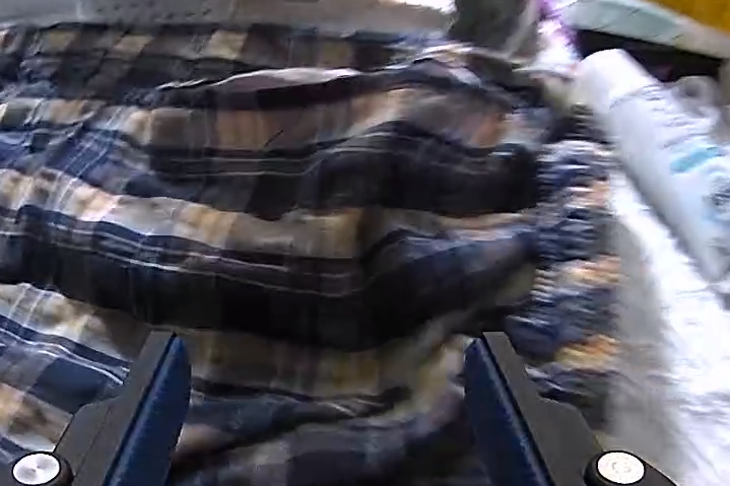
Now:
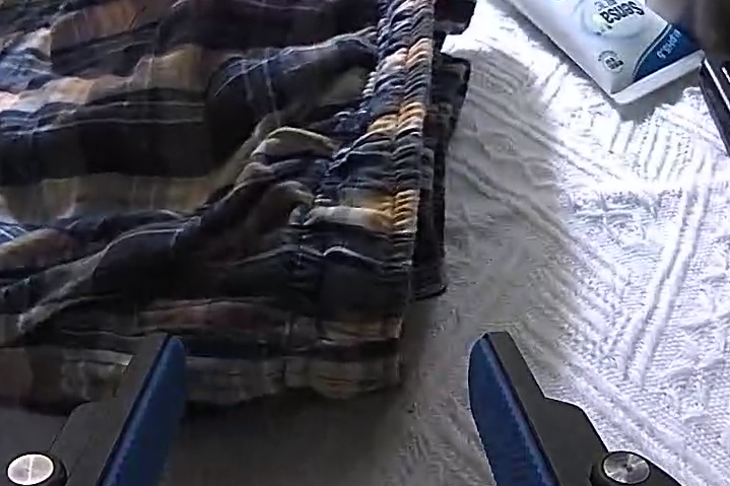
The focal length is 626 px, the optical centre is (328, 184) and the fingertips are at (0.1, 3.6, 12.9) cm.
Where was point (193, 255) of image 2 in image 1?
[396, 479]
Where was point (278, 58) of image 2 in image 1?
[454, 246]
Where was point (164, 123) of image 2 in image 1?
[327, 296]
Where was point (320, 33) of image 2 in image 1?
[484, 205]
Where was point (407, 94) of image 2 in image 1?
[596, 323]
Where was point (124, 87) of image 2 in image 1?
[279, 247]
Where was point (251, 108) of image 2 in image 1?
[426, 301]
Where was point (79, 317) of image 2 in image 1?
out of view
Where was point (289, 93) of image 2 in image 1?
[471, 296]
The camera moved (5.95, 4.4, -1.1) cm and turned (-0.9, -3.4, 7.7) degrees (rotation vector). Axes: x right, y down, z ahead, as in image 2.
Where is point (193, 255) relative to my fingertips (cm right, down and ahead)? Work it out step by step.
Same point in image 1: (396, 479)
Lens distortion: large, but it has little effect on this depth
Without the rotation = (396, 479) rotated by (0.9, 3.4, -7.7) degrees = (472, 456)
Disparity in x = 472 - 193 = 279 px
Pixels from centre = 472 - 328 = 144 px
Depth = (focal length · move right - pixels from centre · move ahead) / disparity = (626 · 5.95 - 144 · (-1.1)) / 279 = (3724.7 - (-158.4)) / 279 = 3883.1 / 279 = 13.9 cm
Right of the camera = (x - centre x) · depth / focal length = (193 - 328) · 13.9 / 626 = -3.0 cm
Down from the camera = (y - centre y) · depth / focal length = (255 - 184) · 13.9 / 626 = 1.6 cm
From the fingertips = (right, down, depth) - fingertips = (-3.0, 1.6, 13.9) - (0.1, 3.6, 12.9) = (-3.1, -2.0, 1.0) cm
Would closing now pinch that exact spot? maybe
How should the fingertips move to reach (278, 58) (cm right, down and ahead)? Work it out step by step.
Same point in image 1: (454, 246)
Lens distortion: small
Without the rotation = (454, 246) rotated by (0.9, 3.4, -7.7) degrees = (500, 217)
Disparity in x = 500 - 278 = 222 px
Pixels from centre = 500 - 328 = 172 px
Depth = (focal length · move right - pixels from centre · move ahead) / disparity = (626 · 5.95 - 172 · (-1.1)) / 222 = (3724.7 - (-189.2)) / 222 = 3913.9 / 222 = 17.6 cm
Right of the camera = (x - centre x) · depth / focal length = (278 - 328) · 17.6 / 626 = -1.4 cm
Down from the camera = (y - centre y) · depth / focal length = (58 - 184) · 17.6 / 626 = -3.5 cm
From the fingertips = (right, down, depth) - fingertips = (-1.4, -3.5, 17.6) - (0.1, 3.6, 12.9) = (-1.5, -7.1, 4.7) cm
Would closing now pinch that exact spot? no
